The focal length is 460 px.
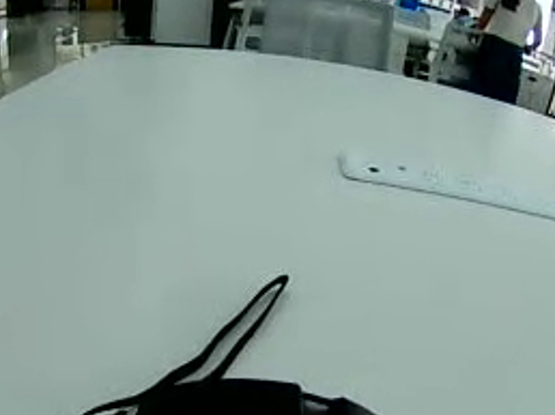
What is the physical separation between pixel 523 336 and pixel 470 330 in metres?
0.039

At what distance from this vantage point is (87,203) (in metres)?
0.303

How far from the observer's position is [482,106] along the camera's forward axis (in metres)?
0.823

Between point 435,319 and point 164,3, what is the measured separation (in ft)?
17.728

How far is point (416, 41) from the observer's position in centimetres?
325.8

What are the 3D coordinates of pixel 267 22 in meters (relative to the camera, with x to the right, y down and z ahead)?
(-0.032, -0.649, 1.498)

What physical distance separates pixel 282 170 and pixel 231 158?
0.161ft

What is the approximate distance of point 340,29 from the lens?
1.479m

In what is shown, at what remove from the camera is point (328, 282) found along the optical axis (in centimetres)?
25.8

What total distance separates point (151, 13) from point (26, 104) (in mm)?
5067

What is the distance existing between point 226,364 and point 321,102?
0.479m

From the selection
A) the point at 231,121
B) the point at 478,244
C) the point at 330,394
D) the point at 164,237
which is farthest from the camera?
the point at 231,121

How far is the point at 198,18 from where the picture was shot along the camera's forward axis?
490.2 centimetres

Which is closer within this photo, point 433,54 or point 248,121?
point 248,121

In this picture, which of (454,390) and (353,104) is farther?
(353,104)

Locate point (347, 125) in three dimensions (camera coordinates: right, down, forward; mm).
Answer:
(82, -99, 533)

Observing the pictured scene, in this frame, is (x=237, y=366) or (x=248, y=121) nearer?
(x=237, y=366)

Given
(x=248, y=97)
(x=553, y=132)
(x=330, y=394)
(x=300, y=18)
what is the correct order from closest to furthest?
(x=330, y=394)
(x=248, y=97)
(x=553, y=132)
(x=300, y=18)

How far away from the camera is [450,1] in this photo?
5.421 metres

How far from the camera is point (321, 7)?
4.846ft

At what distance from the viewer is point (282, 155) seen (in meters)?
0.418

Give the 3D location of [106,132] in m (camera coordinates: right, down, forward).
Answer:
(-0.169, -0.079, 0.430)

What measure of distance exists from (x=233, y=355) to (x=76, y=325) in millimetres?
80
